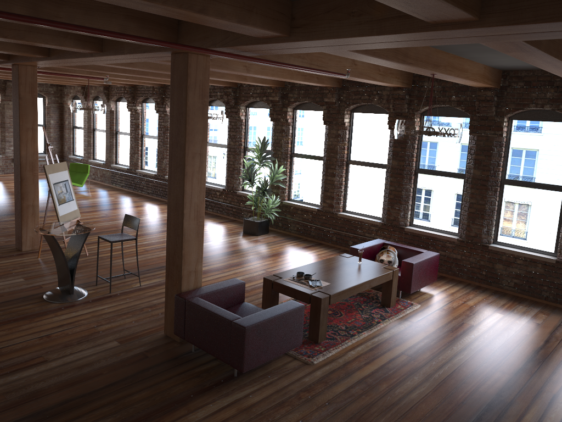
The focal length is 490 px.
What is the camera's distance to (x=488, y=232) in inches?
305

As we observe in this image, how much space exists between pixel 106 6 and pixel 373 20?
2.34 metres

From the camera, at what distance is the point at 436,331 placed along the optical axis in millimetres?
6012

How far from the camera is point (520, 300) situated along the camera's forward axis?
7.26 meters

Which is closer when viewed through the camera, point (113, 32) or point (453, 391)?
point (113, 32)

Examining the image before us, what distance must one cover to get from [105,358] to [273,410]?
1.85 metres

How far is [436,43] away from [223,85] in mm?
8164

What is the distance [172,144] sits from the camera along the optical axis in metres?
5.15

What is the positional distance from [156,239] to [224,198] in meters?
2.75

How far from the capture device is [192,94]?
4.97 m

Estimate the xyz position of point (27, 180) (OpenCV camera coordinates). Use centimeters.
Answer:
(-422, -13, 811)

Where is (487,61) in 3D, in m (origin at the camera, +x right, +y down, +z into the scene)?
(2.76, -1.69, 6.50)

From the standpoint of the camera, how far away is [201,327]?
4831 millimetres

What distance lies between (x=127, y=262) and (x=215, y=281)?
1.68m

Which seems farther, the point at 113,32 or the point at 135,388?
the point at 135,388

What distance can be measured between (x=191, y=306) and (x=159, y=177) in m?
9.22

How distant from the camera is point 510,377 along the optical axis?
498cm

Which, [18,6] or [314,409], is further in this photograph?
[314,409]

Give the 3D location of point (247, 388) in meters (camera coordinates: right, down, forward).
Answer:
(-0.31, 1.85, 4.50)

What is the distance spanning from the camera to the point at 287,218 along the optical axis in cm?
1050

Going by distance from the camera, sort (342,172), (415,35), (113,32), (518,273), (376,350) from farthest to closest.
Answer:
(342,172), (518,273), (376,350), (113,32), (415,35)

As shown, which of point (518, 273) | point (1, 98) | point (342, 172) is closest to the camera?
point (518, 273)

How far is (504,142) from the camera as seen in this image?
7.57m
